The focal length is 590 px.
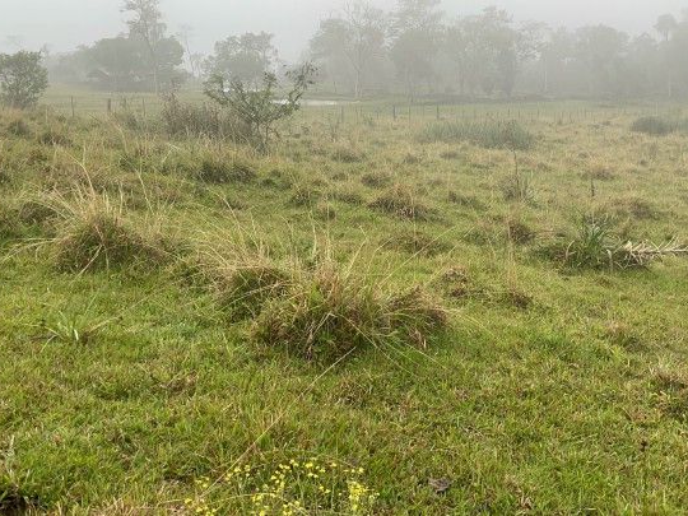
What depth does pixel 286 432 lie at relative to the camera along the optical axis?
3.64 m

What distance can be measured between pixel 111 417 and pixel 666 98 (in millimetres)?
66895

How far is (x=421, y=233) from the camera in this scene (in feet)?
30.5

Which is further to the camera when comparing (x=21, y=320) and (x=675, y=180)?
(x=675, y=180)

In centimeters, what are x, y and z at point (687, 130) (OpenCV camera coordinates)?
(1740, -645, 2940)

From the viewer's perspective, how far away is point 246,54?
68214mm

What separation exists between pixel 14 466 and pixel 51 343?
155 cm

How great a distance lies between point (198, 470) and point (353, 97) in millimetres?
59955

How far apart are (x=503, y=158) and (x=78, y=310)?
15.9 metres

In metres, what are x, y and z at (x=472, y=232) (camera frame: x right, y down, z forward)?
(2.12, -0.42, 9.70)

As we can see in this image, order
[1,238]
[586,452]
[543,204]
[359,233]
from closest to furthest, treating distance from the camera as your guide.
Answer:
[586,452] → [1,238] → [359,233] → [543,204]

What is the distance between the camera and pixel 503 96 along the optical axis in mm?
69914

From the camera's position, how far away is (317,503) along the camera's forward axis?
313 centimetres

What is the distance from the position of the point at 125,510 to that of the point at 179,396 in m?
1.19

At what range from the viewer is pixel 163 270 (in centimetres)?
617

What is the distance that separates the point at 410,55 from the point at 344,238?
63.1 meters

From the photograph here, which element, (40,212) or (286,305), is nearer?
(286,305)

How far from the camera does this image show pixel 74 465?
3.19 metres

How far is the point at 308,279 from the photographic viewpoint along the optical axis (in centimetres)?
515

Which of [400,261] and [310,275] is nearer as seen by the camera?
[310,275]

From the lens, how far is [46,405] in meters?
3.70

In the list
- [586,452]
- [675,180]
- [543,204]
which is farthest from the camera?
[675,180]

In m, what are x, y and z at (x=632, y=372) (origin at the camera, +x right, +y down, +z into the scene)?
(2.47, 0.98, 4.97)
